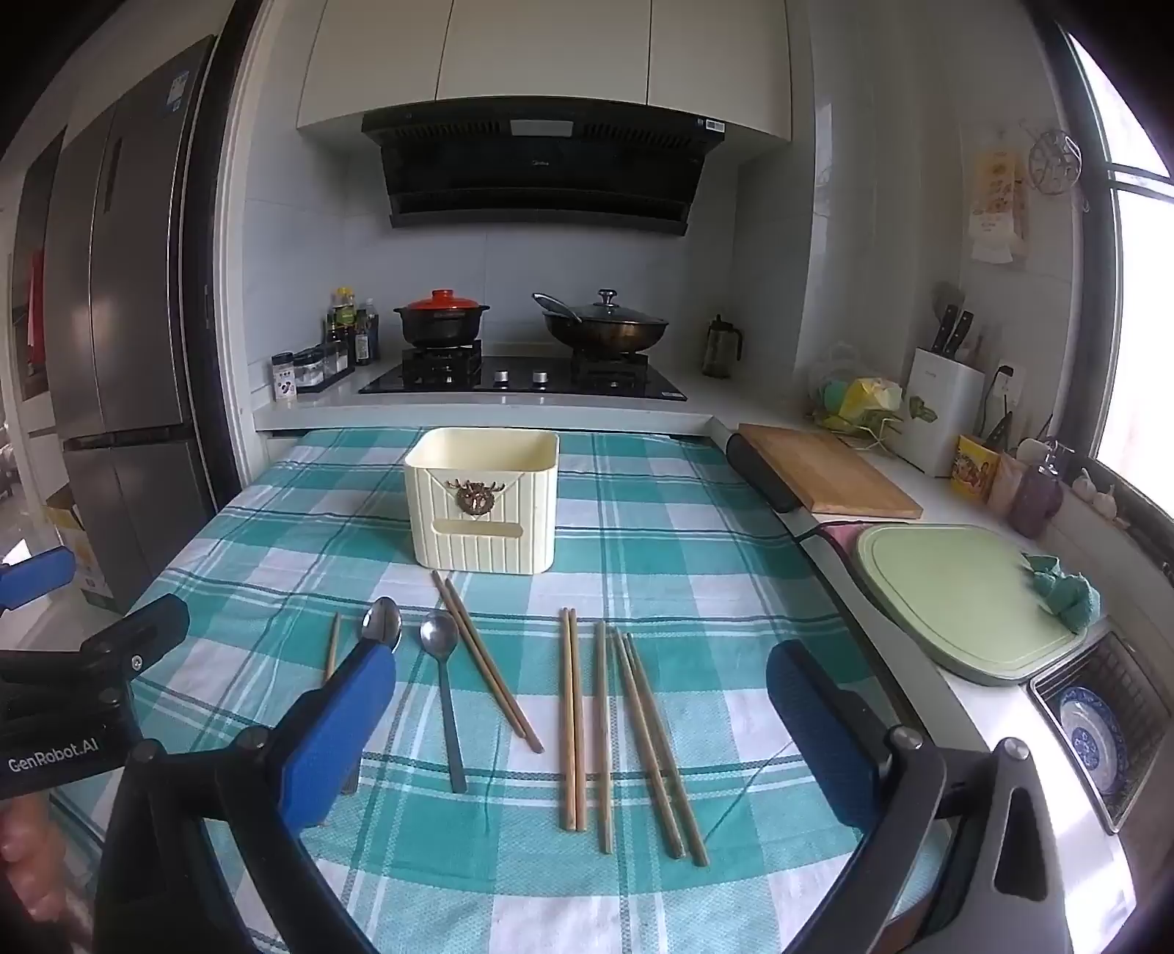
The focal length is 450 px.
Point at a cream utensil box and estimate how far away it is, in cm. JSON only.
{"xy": [483, 488], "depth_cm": 44.3}
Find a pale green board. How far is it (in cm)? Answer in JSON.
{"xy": [960, 591], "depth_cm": 36.7}
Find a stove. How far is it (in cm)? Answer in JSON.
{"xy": [430, 369], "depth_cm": 106.2}
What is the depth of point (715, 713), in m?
0.340
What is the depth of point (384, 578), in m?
0.470
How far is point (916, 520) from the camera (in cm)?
54.7
